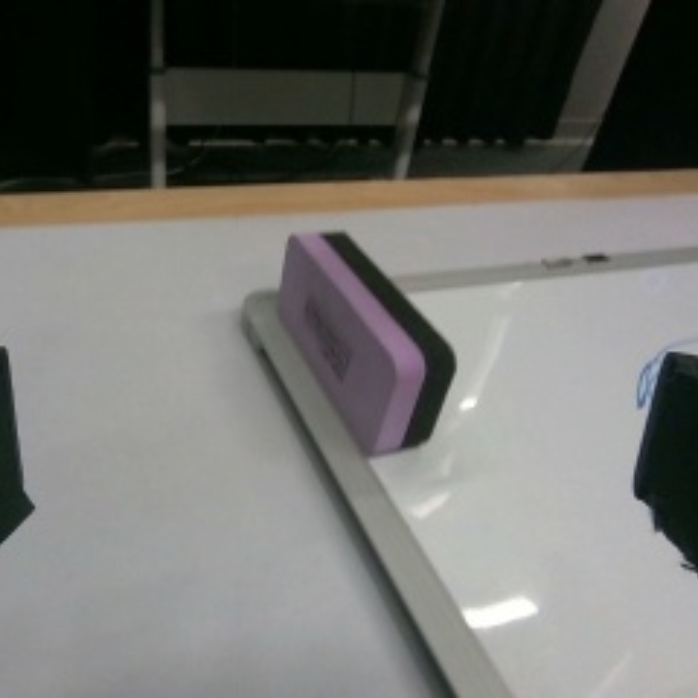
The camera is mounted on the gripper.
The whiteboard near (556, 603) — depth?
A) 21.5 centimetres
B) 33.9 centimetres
A
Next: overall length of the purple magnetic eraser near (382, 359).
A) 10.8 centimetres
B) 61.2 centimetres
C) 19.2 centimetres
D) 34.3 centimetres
A
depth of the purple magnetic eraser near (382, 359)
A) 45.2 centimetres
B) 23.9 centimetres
B
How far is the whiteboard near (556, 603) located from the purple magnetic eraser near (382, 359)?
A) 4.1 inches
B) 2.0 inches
A
